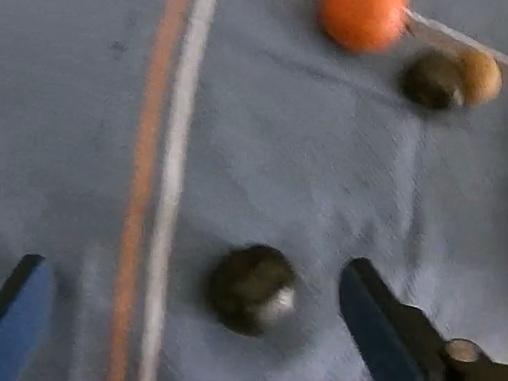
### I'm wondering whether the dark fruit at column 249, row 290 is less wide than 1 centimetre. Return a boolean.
False

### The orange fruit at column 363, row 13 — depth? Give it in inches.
Approximately 5 inches.

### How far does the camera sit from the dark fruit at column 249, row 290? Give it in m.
Approximately 0.11 metres.

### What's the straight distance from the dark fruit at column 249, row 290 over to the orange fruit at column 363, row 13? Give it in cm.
Approximately 10 centimetres.

